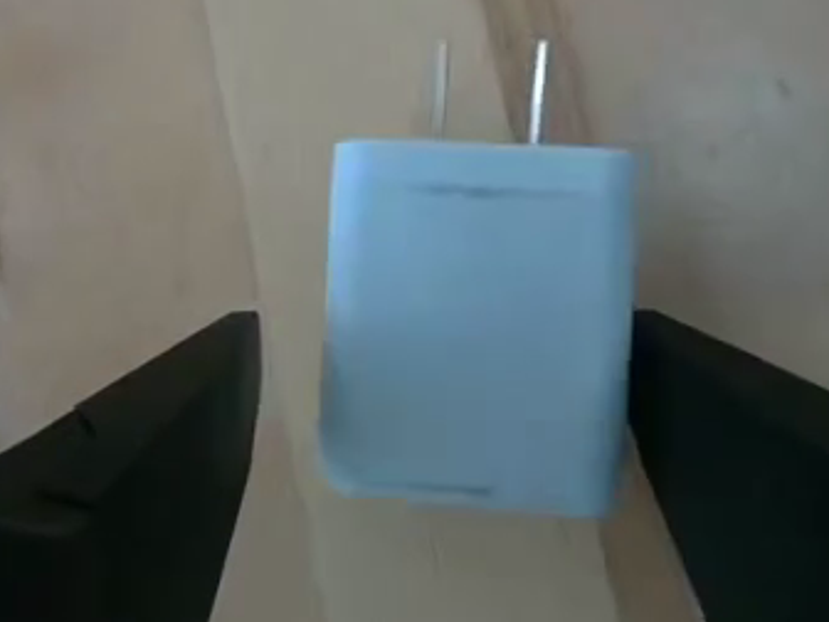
hand-cam up/down offset from the gripper axis to the light blue plug at (479, 322):
1 cm up
